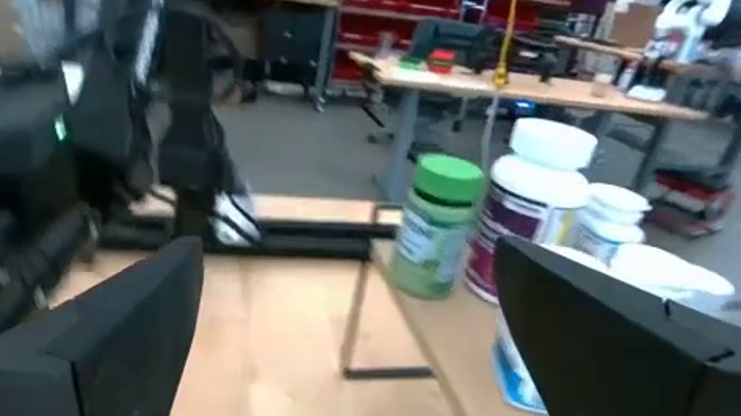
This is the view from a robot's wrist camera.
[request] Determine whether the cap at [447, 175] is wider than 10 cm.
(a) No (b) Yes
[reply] a
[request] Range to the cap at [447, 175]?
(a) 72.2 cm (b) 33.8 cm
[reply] b
